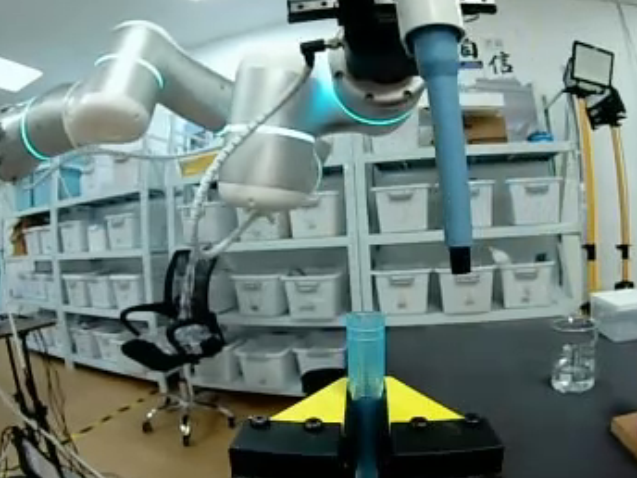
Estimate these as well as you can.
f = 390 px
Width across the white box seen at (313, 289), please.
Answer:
30 centimeters
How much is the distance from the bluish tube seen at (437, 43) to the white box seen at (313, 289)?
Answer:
188 centimeters
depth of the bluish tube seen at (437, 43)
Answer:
12 centimeters
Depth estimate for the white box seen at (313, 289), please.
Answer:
196 centimeters
